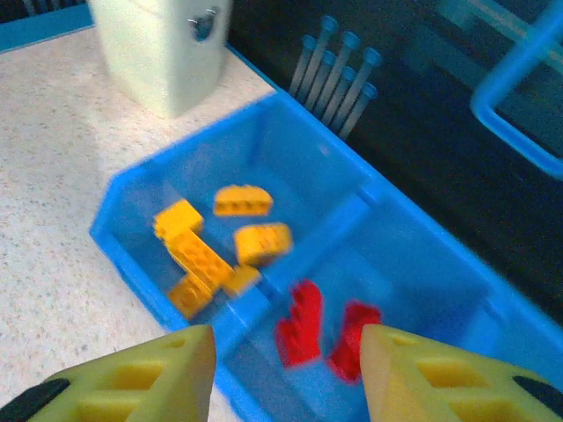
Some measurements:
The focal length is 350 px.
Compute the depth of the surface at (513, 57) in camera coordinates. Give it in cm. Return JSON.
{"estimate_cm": 33.5}
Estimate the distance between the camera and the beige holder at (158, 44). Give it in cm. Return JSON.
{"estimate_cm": 36.3}
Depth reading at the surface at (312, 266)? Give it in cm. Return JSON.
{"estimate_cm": 28.8}
